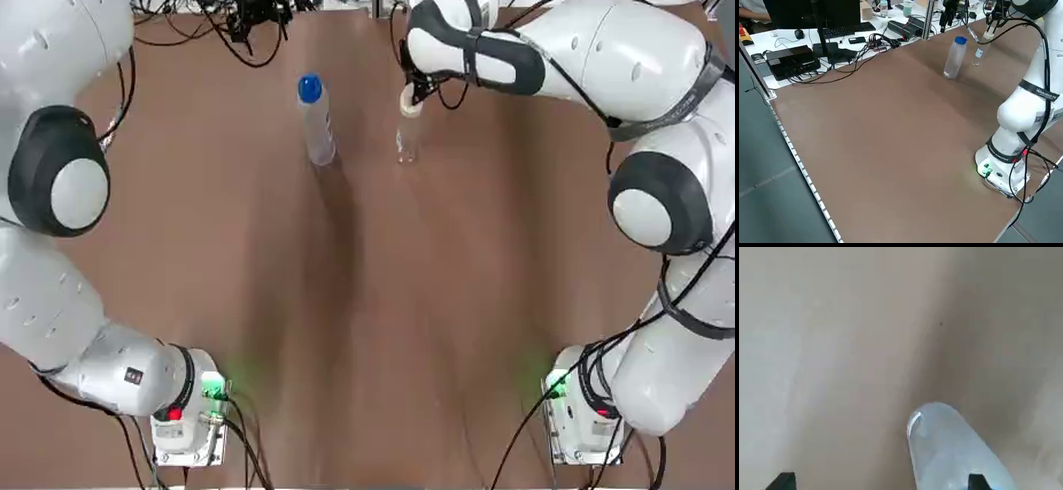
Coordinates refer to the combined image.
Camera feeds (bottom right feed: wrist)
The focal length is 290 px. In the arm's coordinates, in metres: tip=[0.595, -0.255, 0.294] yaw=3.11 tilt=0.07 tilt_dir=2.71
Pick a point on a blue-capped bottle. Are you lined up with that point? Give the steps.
Blue-capped bottle: pixel (947, 461)
Going straight down, the gripper lands at: (884, 386)
Offset right in the image ≈ 0.051 m
Offset up in the image ≈ -0.025 m
Image right, in the arm's axes = (cos(yaw), sin(yaw)) = (cos(3.11), sin(3.11)) = (-1.000, 0.032)
Image up, in the arm's axes = (-sin(yaw), cos(yaw)) = (-0.032, -1.000)
Move = offset right × image right + offset up × image up = 0.051 × (-1.000, 0.032) + (-0.025) × (-0.032, -1.000) = (-0.050, 0.027) m
Goal = tip + move = (0.595, -0.255) + (-0.050, 0.027) = (0.545, -0.228) m
Length of the move = √((-0.050)² + 0.027²) = 0.057 m
Lined up (within 0.02 m)? 0.057 ≥ 0.02, so no
